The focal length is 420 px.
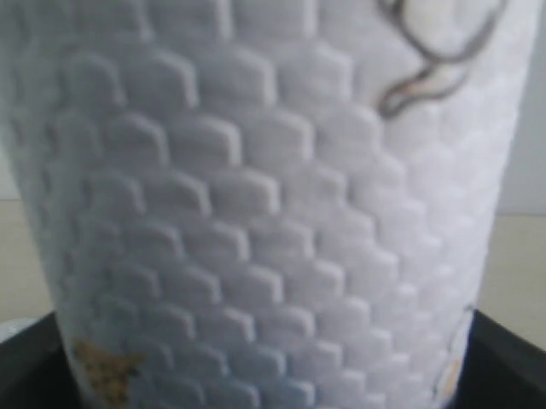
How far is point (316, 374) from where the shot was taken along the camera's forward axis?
0.054m

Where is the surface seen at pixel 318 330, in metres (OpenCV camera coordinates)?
(0.006, 0.017, 0.051)

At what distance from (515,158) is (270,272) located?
0.404 m

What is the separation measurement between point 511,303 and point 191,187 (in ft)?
1.045

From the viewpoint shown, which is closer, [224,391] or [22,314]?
[224,391]

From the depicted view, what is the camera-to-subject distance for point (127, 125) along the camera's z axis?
4.2 centimetres

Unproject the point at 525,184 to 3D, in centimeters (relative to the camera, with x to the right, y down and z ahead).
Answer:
(23.5, -0.2, 39.3)

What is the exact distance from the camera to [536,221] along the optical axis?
38.3cm

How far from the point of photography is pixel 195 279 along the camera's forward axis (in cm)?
4.9

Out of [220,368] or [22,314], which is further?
[22,314]

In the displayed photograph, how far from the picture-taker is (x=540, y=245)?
0.352 m

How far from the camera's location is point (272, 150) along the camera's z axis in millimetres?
43

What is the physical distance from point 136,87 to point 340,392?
46 mm

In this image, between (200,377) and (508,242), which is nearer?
(200,377)

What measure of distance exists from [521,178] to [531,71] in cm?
10.0

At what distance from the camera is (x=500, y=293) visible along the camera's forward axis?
0.308m

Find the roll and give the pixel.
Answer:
(273, 196)

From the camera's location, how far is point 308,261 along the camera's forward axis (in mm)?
48
